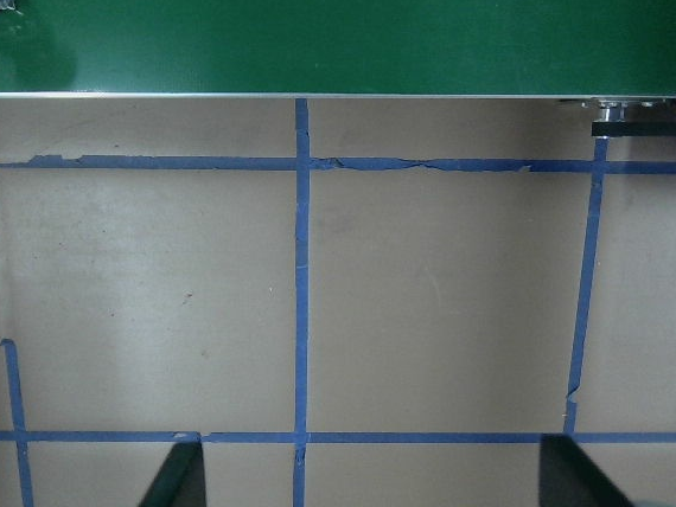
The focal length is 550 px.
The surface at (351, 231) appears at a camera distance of 44.3 centimetres.
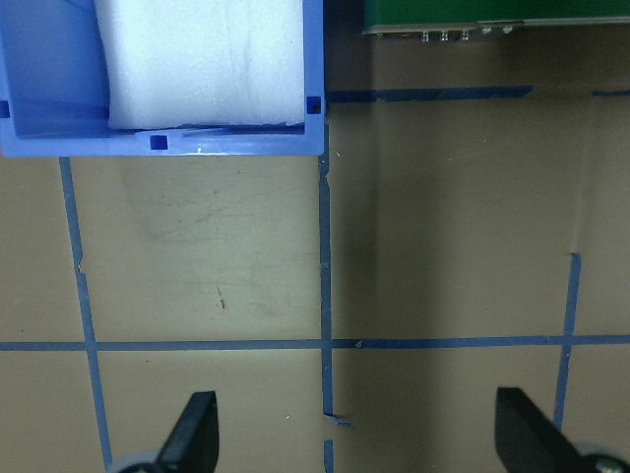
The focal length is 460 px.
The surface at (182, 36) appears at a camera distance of 36.7 centimetres.
